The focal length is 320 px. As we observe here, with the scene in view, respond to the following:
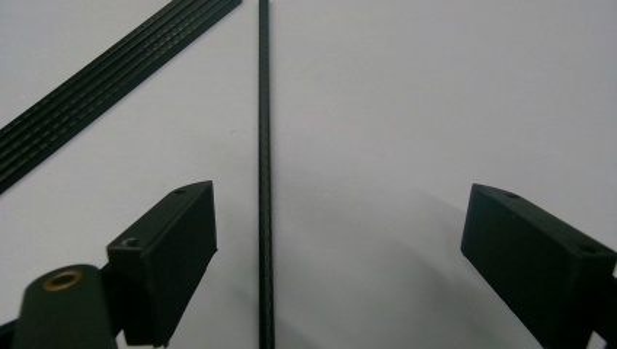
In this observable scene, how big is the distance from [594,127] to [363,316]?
13.9 centimetres

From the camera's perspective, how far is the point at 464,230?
91 mm

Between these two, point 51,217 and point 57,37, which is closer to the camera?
point 51,217

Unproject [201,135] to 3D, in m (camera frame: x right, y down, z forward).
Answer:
(-0.049, -0.018, 0.145)

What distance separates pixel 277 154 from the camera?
0.459ft

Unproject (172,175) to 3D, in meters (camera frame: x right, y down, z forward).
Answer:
(-0.058, 0.000, 0.135)

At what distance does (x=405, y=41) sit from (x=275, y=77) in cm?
7.7

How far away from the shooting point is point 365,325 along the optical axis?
0.347 feet

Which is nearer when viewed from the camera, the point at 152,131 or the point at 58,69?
the point at 152,131

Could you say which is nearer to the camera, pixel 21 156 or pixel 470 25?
pixel 21 156

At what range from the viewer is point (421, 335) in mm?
103

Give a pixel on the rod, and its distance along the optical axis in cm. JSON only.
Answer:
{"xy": [264, 146], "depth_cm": 14.1}

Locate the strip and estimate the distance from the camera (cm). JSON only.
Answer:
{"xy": [109, 80], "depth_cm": 15.9}

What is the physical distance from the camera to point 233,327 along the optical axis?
0.106m

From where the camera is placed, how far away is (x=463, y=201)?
0.128 metres

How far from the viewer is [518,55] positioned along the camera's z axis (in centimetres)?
17.1

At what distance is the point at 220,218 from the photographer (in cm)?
12.5

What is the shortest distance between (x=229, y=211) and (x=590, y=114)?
0.568 feet
